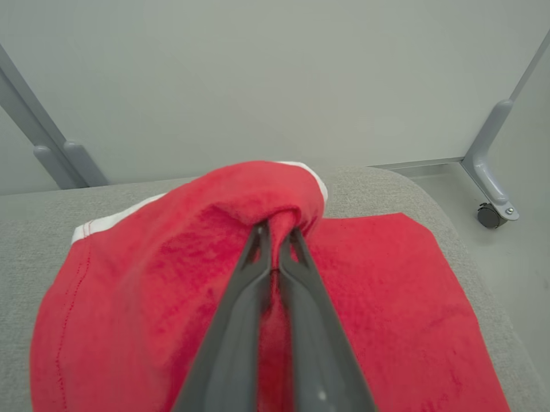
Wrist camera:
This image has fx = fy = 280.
### Estimate the camera's range to point [26, 292]. Answer in a sentence.
It's roughly 0.218 meters from the lens.

### Who's farther from the camera here, point [8, 175] or point [280, 15]? Tell me briefly.
Farther: point [8, 175]

### If I'm looking through this camera, how far away is point [65, 241]? Answer in a sentence.
Point [65, 241] sits about 0.254 meters away.

### From this vantage point, how far off is point [376, 144]? Tell me briefly.
Roughly 0.692 meters.

### how far is point [376, 144] from point [65, 241] in real life
Tell me briefly.
About 0.648 meters, straight-line.

### How far from the camera would you say point [270, 43] is? Tell me briefly.
Approximately 0.486 meters.

### Would you say point [342, 26] sits under 0.3 meters away from the camera? Write 1 for yes and 0 for no.
0

